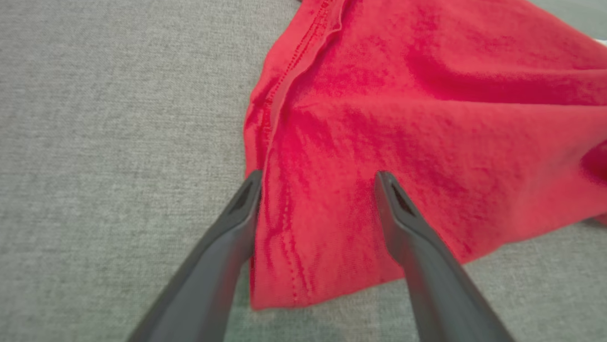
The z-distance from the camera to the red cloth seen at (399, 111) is 11.1 cm.
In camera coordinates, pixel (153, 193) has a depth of 10.1 cm.
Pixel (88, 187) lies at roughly 9.9 cm from the camera.
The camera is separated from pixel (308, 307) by 9.2 cm.
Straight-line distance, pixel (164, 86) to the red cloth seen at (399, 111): 10.4 cm.
